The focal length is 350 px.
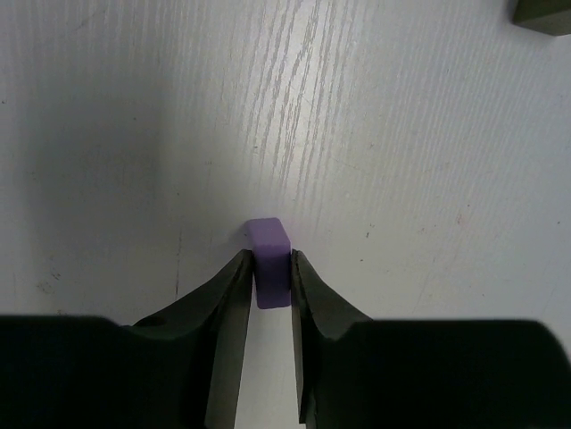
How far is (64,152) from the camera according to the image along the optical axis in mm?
137

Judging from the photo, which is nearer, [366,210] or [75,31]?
[75,31]

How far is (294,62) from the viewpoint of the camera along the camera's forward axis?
144 mm

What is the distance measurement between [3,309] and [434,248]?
21.1cm

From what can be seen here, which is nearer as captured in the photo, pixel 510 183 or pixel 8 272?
pixel 8 272

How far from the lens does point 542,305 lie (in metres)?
0.222

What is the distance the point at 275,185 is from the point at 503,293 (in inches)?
6.27

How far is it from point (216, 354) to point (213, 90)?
103mm

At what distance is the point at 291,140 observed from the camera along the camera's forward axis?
154 mm

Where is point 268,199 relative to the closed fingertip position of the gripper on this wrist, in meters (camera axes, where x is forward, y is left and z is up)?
(0.012, 0.002, 0.026)

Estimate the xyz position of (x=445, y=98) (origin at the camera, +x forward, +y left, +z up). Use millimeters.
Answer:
(163, -75, 57)

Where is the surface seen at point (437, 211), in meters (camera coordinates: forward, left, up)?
(0.182, -0.079, 0.004)

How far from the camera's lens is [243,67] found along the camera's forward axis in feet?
0.461

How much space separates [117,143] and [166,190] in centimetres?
2.7

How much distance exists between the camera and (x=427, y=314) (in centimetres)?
20.4

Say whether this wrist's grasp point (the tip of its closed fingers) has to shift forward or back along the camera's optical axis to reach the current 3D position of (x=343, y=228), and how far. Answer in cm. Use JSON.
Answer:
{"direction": "forward", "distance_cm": 2.4}

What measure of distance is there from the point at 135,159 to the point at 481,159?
6.53 inches

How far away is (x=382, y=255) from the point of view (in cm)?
18.4

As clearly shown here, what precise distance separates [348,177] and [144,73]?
97 mm

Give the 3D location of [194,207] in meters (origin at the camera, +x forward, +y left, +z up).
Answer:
(0.155, 0.041, 0.005)

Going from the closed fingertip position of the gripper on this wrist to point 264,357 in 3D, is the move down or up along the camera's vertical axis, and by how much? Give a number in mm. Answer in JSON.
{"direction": "down", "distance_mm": 58}

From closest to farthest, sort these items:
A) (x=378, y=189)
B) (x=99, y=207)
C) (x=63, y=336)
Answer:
(x=63, y=336) → (x=99, y=207) → (x=378, y=189)

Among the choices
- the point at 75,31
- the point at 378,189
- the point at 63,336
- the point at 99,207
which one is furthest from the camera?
the point at 378,189

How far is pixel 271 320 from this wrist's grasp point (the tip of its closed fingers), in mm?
49

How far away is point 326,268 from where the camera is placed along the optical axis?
0.589ft

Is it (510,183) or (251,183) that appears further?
(510,183)

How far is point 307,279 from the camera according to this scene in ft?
0.360
